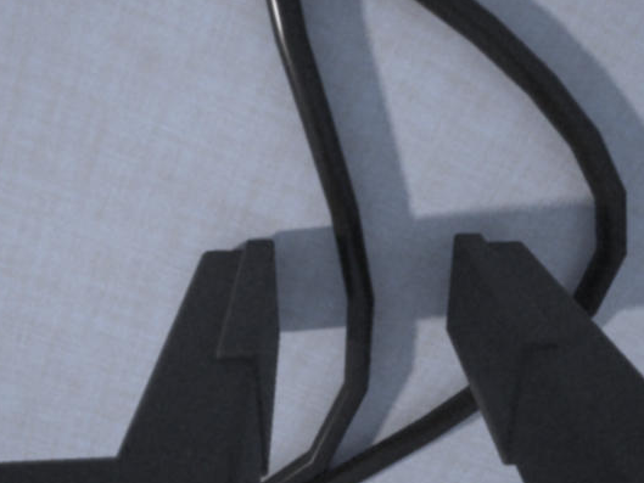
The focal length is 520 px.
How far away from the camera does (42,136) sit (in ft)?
0.317

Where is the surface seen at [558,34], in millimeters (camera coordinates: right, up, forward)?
(44, 38, 94)

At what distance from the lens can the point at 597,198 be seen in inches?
4.04

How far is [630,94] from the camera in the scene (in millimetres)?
98

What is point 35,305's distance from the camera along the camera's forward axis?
11.0 centimetres

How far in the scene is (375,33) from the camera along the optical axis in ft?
0.303

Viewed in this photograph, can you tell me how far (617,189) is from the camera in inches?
3.92

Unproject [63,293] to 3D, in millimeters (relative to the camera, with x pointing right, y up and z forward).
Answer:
(-54, -11, 109)

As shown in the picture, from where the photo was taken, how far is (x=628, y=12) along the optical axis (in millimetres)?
93

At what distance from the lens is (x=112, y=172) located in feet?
0.328

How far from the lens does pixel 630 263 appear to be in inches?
4.44
